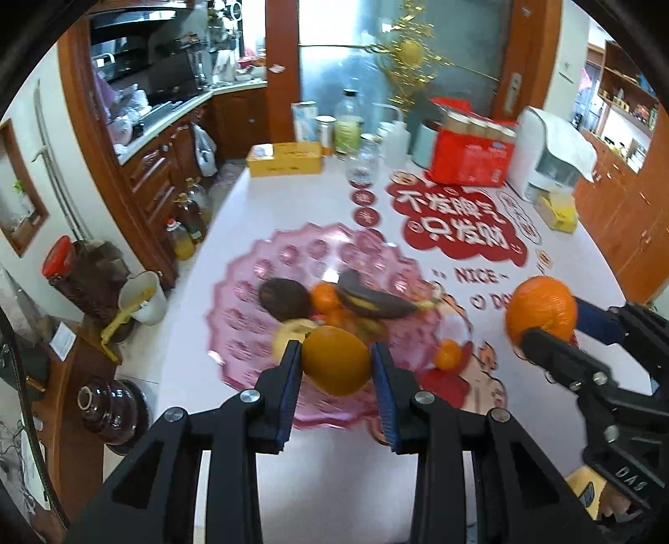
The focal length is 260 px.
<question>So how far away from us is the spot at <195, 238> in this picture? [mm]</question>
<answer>Roughly 1401 mm</answer>
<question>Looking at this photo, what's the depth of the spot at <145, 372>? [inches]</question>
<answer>Roughly 37.3 in</answer>
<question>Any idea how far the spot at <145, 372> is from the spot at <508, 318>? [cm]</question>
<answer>Roughly 136.5 cm</answer>
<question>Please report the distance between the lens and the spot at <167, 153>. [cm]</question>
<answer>Roughly 112.7 cm</answer>
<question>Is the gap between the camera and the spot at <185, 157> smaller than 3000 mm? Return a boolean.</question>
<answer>True</answer>
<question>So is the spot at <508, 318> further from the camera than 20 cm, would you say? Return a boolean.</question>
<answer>False</answer>
